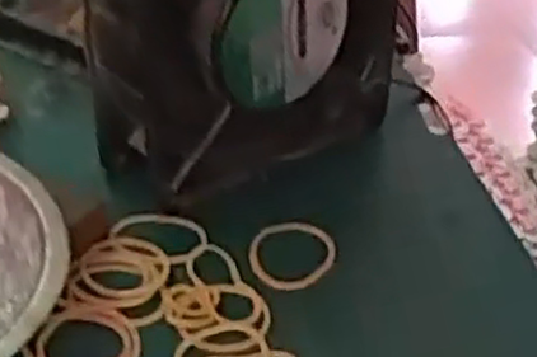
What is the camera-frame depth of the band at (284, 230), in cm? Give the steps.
Opposite edges: (247, 256), (337, 256)
Actual span parallel to the image plane: about 3.2 cm
Span in the image = 337 - 247 = 90 px
Focal length: about 1000 px
Depth = focal length * actual span / span in the image = 1000 * 3.2 / 90 = 35.6 cm
